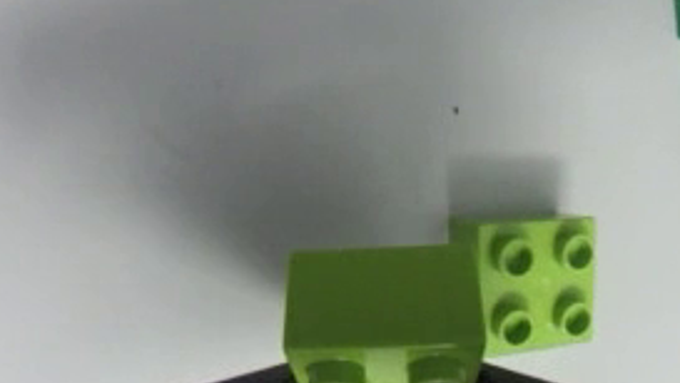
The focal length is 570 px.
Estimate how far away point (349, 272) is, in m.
0.088
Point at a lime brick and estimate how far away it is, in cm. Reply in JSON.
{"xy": [531, 254], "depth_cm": 12.5}
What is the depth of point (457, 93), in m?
0.140
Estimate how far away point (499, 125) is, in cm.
14.3
